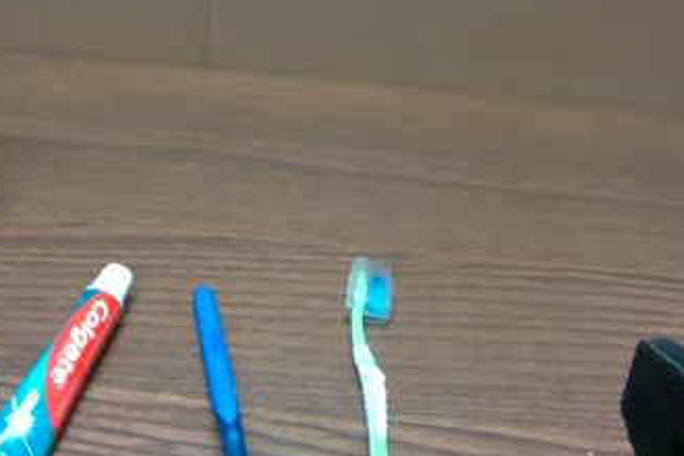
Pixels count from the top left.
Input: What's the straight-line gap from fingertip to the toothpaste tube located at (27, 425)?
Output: I estimate 0.22 m.
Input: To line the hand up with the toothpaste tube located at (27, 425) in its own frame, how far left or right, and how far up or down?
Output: The gripper should go 0.11 m left and 0.15 m down.
